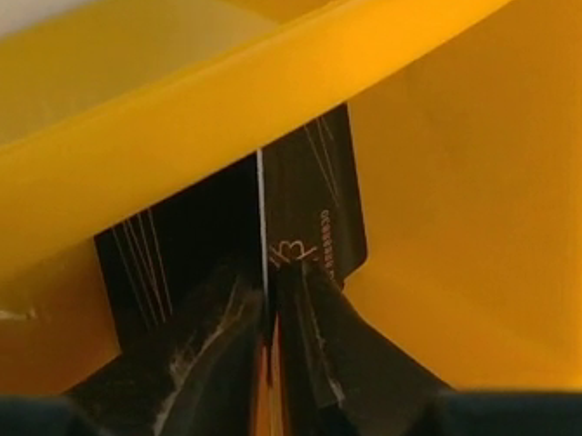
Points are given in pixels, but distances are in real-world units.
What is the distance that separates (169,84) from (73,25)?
70 millimetres

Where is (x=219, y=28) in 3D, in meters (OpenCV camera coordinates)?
(-0.011, -0.030, 0.116)

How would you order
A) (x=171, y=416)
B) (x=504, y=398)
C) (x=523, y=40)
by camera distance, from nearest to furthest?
1. (x=504, y=398)
2. (x=171, y=416)
3. (x=523, y=40)

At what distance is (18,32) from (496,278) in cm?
11.8

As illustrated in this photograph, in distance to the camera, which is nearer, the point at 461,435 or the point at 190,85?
the point at 461,435

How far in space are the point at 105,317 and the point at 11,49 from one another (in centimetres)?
6.7

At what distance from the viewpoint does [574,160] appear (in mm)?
146

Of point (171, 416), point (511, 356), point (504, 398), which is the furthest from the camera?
point (511, 356)

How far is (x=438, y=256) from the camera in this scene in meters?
0.190

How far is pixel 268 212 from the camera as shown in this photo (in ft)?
0.593

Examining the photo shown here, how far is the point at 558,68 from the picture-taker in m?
0.137

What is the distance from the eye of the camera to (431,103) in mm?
165

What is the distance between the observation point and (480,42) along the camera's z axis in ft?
0.479

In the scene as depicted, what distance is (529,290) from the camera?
17.2cm

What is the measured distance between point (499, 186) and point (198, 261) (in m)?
0.068

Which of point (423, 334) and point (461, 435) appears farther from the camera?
point (423, 334)

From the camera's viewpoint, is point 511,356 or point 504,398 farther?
point 511,356

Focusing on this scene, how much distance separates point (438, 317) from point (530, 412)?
0.540 feet

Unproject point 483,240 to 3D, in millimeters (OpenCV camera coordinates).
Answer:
(45, 5, 175)

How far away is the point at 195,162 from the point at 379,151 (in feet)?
0.381

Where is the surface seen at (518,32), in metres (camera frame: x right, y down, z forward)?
(0.043, -0.035, 0.139)

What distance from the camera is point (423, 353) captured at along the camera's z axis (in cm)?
19.1

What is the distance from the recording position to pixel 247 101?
3.12 inches
